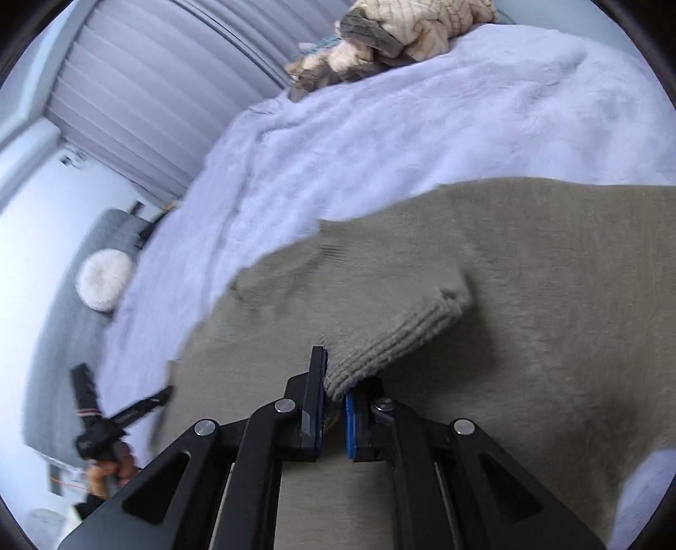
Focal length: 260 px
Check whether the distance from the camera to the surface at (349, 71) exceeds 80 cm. no
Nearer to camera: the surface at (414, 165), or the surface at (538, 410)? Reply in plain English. The surface at (538, 410) is in front.
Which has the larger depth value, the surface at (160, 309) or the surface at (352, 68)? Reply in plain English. The surface at (160, 309) is further away.
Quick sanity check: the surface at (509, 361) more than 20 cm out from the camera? no
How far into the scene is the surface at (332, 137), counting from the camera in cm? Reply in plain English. Somewhere near 27.4 cm.
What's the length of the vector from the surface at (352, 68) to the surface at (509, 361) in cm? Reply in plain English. Somewhere around 53.2 cm.
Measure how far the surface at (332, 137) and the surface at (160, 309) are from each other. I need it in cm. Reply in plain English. The distance is about 45.5 cm.
